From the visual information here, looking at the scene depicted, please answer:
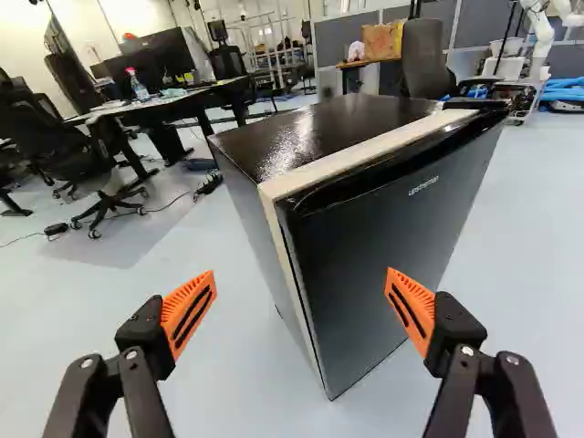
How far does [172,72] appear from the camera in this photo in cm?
190.0

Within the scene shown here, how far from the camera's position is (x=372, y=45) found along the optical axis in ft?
7.61

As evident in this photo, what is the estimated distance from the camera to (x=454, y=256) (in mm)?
1110

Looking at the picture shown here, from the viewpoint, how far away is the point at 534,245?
1094 mm

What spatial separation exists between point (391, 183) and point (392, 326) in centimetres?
51.9

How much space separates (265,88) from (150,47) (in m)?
3.64

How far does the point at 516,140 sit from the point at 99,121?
136.15 inches

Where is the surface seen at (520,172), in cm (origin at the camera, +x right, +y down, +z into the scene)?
(166.9, -42.8, 161.4)

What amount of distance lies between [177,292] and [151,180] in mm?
3177

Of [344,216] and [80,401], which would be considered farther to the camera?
[344,216]

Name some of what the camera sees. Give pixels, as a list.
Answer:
- fridge [384, 265]

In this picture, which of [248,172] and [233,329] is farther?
[233,329]

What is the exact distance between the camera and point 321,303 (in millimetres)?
366

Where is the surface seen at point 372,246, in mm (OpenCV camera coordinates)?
(118, 31, 359)

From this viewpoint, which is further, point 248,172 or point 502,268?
point 502,268

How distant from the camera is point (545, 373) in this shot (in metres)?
0.69

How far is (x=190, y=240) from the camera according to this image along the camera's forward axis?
5.174ft

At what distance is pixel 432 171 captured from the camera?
340 mm
